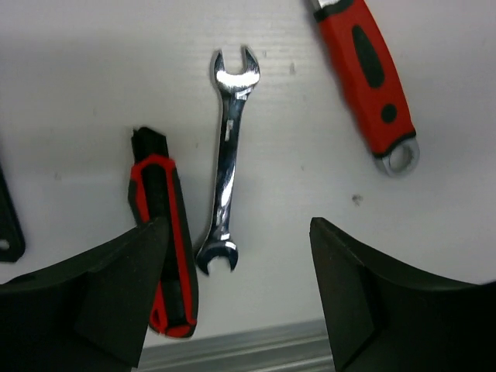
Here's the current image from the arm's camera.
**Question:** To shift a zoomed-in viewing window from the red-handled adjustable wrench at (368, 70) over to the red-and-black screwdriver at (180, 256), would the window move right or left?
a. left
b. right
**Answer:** a

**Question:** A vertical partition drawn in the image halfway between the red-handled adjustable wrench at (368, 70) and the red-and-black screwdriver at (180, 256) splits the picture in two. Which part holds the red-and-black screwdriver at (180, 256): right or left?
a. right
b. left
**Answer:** b

